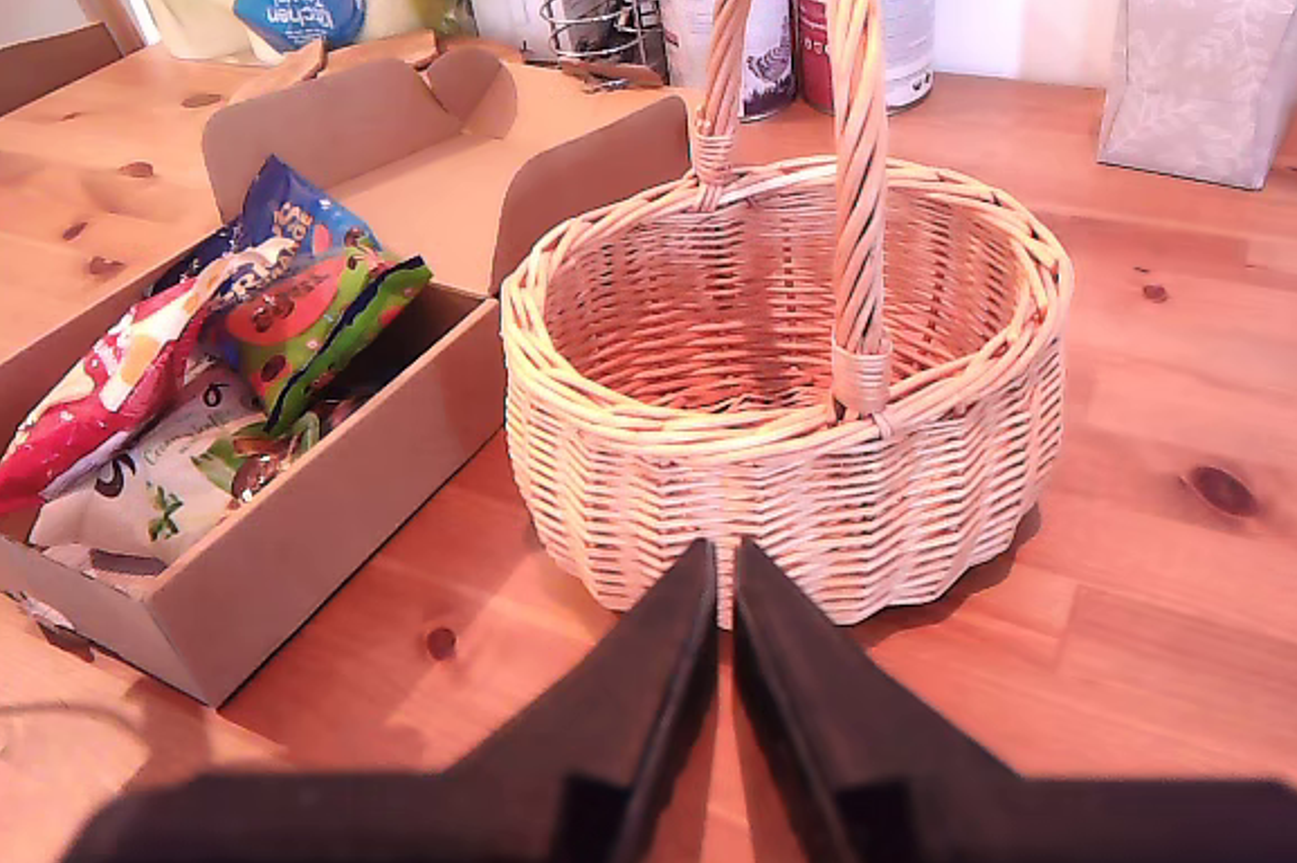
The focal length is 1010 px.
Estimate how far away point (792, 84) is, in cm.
76.7
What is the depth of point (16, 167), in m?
0.843
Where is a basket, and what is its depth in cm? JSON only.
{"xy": [799, 356], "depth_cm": 49.4}
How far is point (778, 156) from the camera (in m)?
0.715
